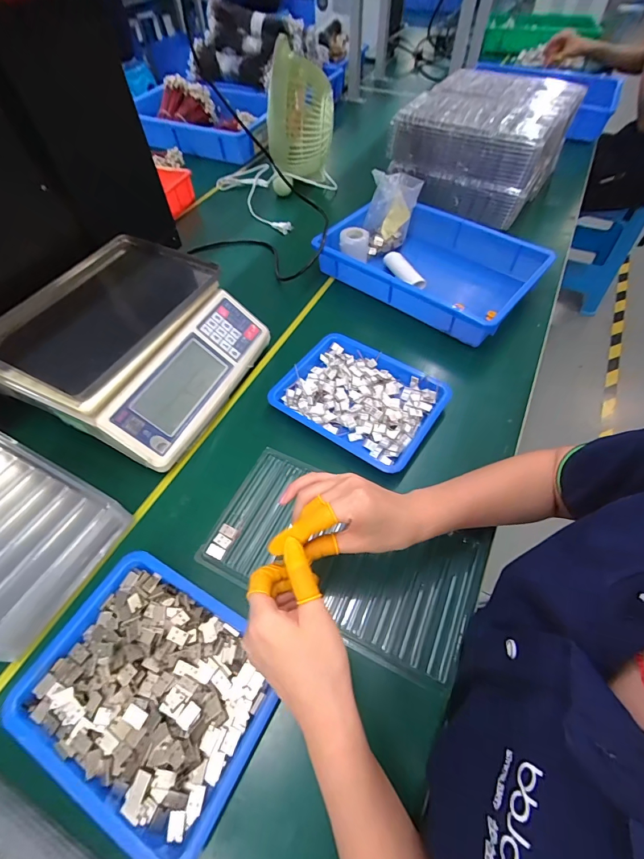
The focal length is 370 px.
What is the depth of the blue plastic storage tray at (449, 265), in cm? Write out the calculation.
Opposite edges: (329, 229), (522, 299)
Actual span ≈ 38.1 cm
Span in pixels = √((522 − 329)² + (299 − 229)²) = 205 px
Depth = focal length × actual span ÷ span in pixels = 370 × 38.1 ÷ 205 = 68.8 cm
